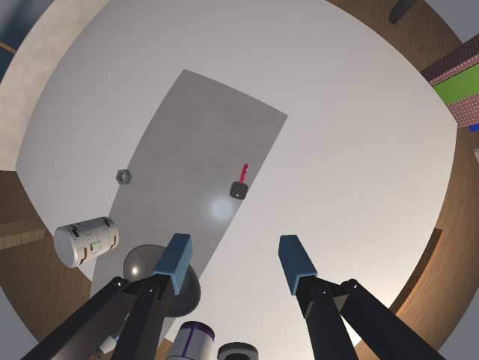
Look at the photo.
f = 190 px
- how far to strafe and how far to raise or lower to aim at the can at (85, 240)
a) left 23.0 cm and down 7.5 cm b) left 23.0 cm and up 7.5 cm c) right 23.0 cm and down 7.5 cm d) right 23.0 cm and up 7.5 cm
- a)
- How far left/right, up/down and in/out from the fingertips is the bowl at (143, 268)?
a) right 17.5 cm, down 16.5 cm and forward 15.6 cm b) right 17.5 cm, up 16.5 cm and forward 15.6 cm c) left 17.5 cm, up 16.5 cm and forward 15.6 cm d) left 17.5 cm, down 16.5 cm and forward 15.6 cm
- d)
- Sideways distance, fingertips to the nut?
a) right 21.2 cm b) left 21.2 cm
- b)
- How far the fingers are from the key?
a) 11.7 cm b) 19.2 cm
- b)
